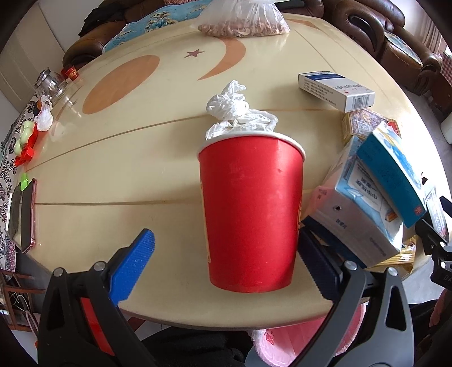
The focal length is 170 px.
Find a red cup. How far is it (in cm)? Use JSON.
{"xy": [251, 172], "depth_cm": 8.6}
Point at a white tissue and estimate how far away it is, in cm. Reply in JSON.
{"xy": [229, 107], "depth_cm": 14.8}
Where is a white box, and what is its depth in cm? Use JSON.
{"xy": [341, 92], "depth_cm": 12.9}
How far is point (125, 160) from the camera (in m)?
0.184
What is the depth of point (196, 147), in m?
0.176
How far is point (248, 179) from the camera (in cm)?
8.6
